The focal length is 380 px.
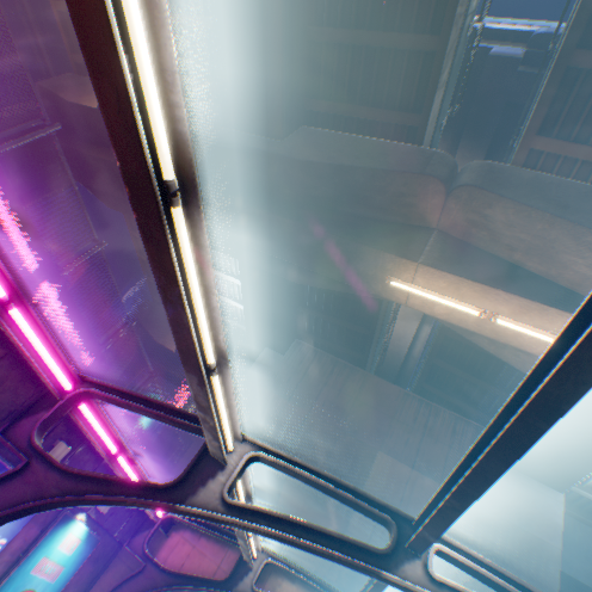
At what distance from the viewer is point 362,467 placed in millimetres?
14634

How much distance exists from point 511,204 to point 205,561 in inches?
528

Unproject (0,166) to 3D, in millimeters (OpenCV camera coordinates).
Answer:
(-4264, -1869, 5127)

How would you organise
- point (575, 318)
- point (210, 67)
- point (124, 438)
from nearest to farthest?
point (575, 318)
point (124, 438)
point (210, 67)

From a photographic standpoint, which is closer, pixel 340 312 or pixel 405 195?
pixel 405 195

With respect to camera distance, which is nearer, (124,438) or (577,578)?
(124,438)

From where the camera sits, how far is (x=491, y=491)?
1428 centimetres

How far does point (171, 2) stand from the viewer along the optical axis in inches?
437

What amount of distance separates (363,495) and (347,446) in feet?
32.6

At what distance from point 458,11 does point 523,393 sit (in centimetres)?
909

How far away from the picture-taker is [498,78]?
1960 cm

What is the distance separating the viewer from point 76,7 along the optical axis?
1.84 metres

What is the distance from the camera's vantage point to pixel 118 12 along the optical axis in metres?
1.95

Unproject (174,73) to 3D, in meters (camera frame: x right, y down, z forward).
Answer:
(-0.76, -1.40, 2.27)

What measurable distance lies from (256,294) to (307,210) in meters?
6.07

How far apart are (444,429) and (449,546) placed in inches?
443

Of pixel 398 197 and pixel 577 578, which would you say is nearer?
pixel 398 197

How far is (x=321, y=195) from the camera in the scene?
1023 centimetres

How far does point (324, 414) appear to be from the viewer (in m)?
16.0

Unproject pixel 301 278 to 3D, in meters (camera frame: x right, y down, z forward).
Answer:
(0.14, -0.60, 12.63)

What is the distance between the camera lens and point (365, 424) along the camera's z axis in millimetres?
15773

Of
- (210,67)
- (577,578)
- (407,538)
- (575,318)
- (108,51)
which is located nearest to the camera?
(108,51)

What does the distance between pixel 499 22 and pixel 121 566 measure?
3091 centimetres
